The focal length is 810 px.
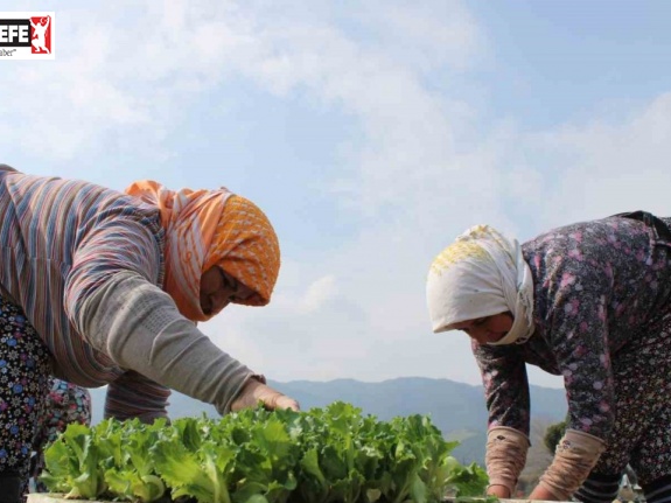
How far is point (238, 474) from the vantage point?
1.16 meters

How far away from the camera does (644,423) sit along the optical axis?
3.00 m

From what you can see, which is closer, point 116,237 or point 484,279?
point 116,237

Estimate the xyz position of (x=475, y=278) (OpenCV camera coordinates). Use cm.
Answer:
(45, 9, 265)

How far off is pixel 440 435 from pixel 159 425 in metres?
0.49

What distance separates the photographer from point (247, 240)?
94.3 inches

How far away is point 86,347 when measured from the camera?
7.33ft

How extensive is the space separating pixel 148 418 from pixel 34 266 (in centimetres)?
74

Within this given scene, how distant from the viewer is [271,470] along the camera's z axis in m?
1.15

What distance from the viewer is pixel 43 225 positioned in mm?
2202

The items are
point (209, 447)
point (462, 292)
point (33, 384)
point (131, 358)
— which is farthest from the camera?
point (462, 292)

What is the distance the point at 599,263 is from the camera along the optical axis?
2.67m

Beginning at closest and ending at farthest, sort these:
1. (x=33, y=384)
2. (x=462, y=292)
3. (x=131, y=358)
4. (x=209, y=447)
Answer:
(x=209, y=447) → (x=131, y=358) → (x=33, y=384) → (x=462, y=292)

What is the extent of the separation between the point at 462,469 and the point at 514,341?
148cm

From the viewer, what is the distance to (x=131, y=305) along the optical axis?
1699 mm

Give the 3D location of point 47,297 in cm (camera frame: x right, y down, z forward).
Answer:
(-78, 12, 218)

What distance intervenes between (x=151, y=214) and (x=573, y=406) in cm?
141

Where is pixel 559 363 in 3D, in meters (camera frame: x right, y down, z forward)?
(0.71, 0.35, 2.59)

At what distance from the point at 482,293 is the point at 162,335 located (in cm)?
128

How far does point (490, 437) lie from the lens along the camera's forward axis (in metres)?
2.91

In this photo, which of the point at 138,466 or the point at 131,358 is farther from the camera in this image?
the point at 131,358

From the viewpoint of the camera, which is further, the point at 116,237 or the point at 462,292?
the point at 462,292

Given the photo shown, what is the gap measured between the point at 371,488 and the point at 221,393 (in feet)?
1.68
